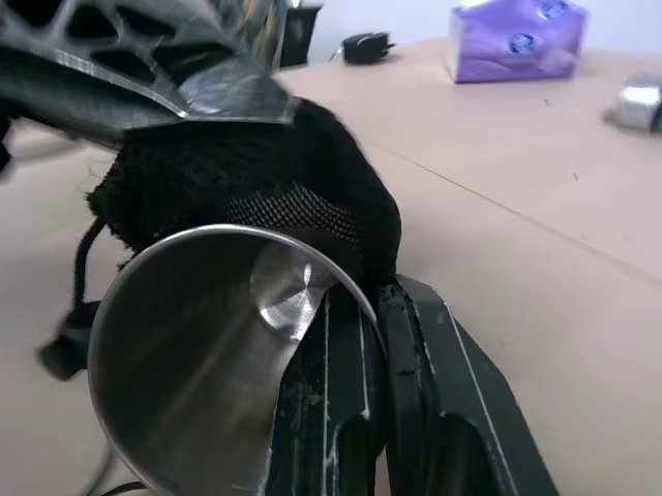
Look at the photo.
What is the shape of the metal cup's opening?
Round
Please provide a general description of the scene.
A metal cup and a piece of black mesh fabric with a cord are seen up close at the gripper, above a light tan surface. A purple package and a few other blurred items rest farther back on the surface.
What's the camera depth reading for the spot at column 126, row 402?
Around 79 mm
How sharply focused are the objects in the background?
They are blurry.
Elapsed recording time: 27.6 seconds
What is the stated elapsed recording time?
27.6 seconds
